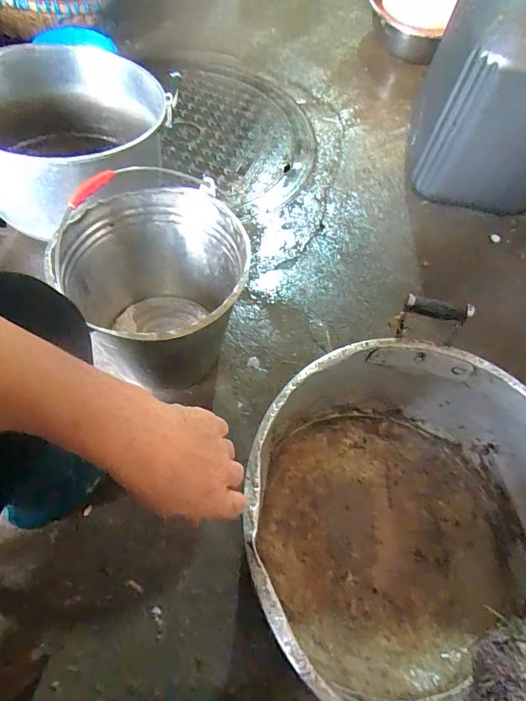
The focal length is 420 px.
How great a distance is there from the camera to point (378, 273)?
3.324 feet

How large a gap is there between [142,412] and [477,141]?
103.5cm

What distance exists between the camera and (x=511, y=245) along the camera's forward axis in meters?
1.091

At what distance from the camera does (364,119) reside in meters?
1.284

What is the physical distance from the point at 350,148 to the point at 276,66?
1.347 feet

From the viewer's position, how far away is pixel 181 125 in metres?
1.231

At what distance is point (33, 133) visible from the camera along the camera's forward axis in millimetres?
1004

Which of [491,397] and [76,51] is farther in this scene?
[76,51]

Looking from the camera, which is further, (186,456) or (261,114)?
(261,114)

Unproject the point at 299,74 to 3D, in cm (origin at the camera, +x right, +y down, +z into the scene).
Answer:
(11.9, -91.5, 136.4)

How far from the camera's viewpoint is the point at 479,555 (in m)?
0.700

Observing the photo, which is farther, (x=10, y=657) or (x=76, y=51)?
(x=76, y=51)

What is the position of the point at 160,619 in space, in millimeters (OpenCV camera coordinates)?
(-154, 399, 624)

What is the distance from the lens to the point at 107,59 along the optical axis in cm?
91.7

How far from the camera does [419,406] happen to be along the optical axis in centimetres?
72.1

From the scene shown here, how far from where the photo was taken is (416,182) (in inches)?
44.89

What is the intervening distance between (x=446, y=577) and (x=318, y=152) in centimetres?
110.3

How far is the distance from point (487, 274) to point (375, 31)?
43.09 inches

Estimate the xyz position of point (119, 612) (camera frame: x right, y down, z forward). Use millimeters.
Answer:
(-215, 389, 622)

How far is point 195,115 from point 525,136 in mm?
899

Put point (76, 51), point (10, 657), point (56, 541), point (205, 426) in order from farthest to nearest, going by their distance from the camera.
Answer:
point (76, 51)
point (56, 541)
point (10, 657)
point (205, 426)

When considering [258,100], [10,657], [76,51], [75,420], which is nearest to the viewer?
[75,420]

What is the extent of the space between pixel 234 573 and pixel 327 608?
151 millimetres
